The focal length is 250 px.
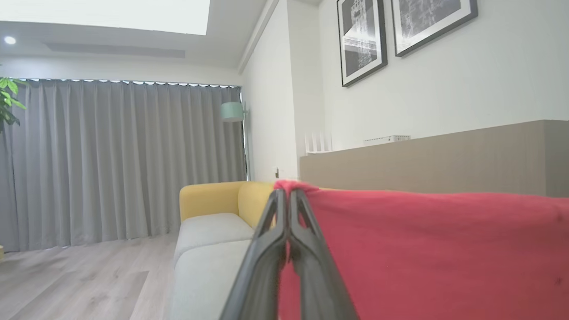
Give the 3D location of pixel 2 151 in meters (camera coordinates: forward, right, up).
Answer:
(2.885, -3.373, 0.114)

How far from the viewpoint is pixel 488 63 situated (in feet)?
3.187

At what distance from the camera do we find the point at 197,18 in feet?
9.155

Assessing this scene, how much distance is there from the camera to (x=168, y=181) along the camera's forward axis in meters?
3.532

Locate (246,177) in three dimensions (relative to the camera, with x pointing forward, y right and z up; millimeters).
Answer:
(3834, -568, -262)

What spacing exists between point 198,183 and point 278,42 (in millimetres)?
2252

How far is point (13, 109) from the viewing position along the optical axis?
9.690ft

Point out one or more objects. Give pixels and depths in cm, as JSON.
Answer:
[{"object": "yellow-and-grey fabric sofa", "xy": [212, 200], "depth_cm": 282.1}]

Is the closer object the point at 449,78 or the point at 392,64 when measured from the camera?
the point at 449,78

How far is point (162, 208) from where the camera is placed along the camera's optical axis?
3.470m

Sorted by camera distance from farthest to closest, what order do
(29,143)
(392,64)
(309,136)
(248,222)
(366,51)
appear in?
(29,143), (248,222), (309,136), (366,51), (392,64)

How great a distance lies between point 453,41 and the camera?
1103 mm

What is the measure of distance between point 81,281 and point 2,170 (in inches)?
84.62

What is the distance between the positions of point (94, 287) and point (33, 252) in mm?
1778

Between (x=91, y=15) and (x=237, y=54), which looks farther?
(x=237, y=54)

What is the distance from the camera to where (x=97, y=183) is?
3.229 meters

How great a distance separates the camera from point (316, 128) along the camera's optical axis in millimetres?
2115

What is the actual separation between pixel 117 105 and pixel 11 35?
4.007 ft
